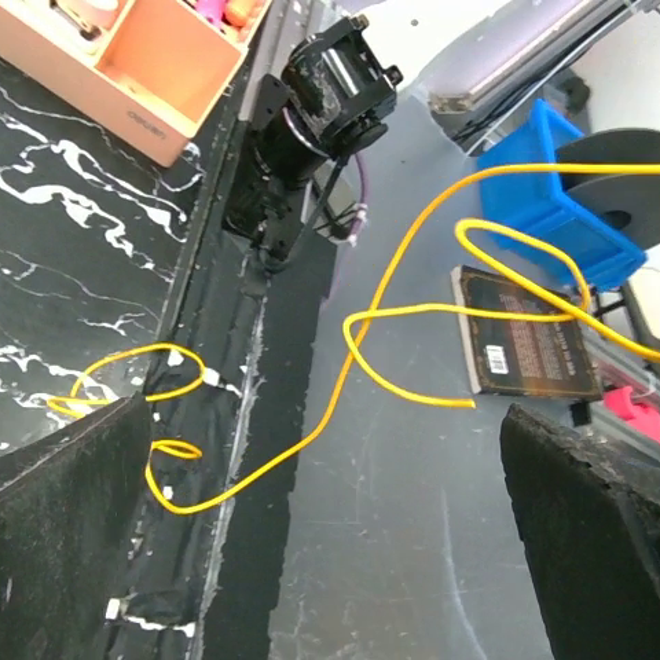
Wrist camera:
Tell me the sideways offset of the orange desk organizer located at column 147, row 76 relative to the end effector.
14.5 cm left

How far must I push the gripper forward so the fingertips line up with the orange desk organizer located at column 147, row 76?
38.7 cm

